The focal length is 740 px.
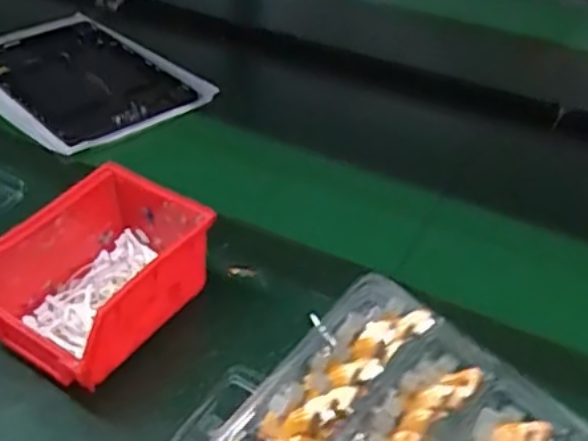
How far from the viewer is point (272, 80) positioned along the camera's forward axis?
2.991 ft

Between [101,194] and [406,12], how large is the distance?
0.83m

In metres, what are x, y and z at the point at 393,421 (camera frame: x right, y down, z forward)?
(0.049, 0.099, 0.369)

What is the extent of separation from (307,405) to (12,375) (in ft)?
0.78

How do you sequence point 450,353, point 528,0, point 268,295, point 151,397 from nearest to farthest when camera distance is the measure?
point 450,353 < point 151,397 < point 268,295 < point 528,0

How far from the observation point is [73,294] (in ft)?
1.79

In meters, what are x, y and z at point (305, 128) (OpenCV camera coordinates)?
(0.014, -0.111, 0.893)

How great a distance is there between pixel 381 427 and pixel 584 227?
53.0 centimetres

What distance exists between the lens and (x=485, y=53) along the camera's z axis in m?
1.27

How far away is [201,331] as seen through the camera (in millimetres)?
541

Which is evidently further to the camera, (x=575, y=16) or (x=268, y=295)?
(x=575, y=16)

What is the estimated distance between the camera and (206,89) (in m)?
0.80

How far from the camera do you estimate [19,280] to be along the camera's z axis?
515 millimetres

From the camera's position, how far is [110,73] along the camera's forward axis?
0.85m

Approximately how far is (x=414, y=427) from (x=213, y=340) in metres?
0.20

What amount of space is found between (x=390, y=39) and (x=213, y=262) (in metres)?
0.80

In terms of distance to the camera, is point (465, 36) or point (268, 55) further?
point (465, 36)

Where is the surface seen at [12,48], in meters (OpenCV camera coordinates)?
(-0.353, -0.216, 0.921)

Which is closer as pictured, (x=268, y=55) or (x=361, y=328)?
(x=361, y=328)

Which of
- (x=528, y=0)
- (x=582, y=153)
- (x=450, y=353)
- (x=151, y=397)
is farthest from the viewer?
(x=528, y=0)

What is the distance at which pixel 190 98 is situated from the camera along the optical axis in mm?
792

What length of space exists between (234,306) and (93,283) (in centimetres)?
10.8

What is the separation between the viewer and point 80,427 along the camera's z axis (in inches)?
18.39
